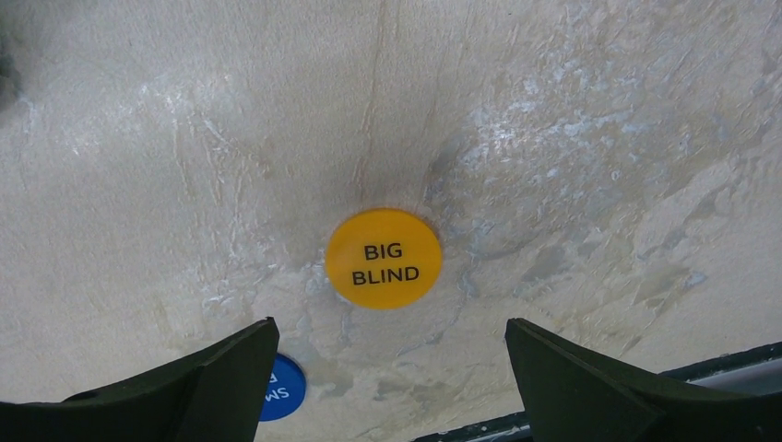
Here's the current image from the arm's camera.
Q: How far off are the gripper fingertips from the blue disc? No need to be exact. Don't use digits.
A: nine centimetres
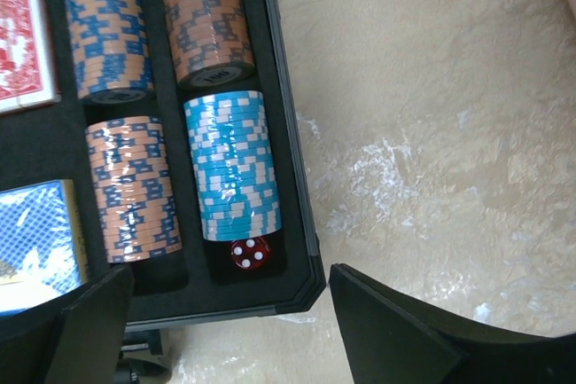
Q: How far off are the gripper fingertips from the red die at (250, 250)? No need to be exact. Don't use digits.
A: five centimetres
